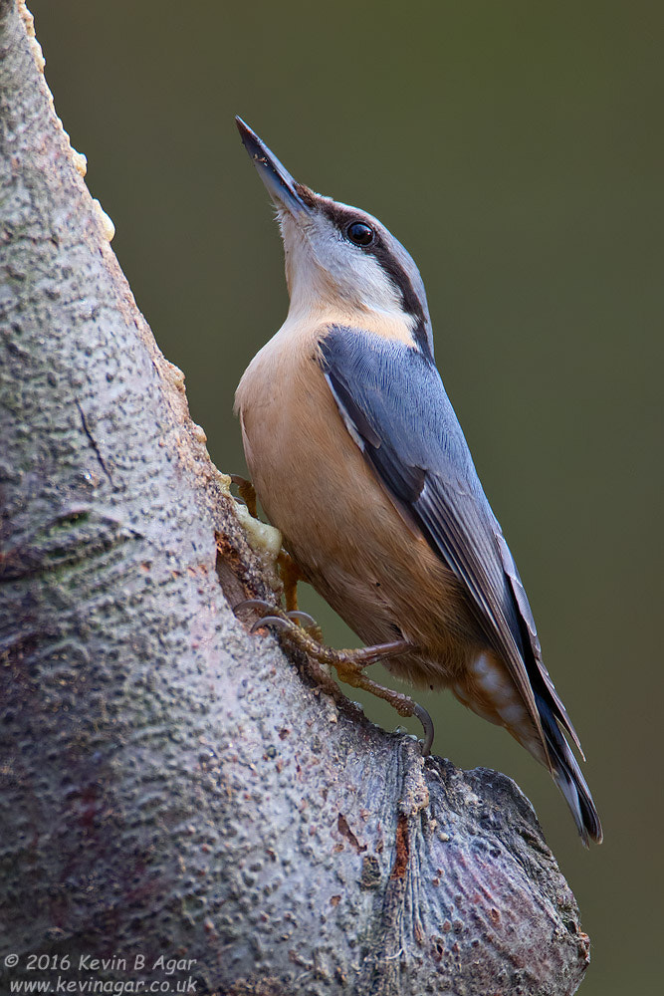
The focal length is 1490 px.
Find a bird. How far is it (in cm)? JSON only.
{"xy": [389, 481], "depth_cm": 24.4}
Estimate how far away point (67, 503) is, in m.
0.18
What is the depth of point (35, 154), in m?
0.18
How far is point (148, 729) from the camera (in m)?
0.18
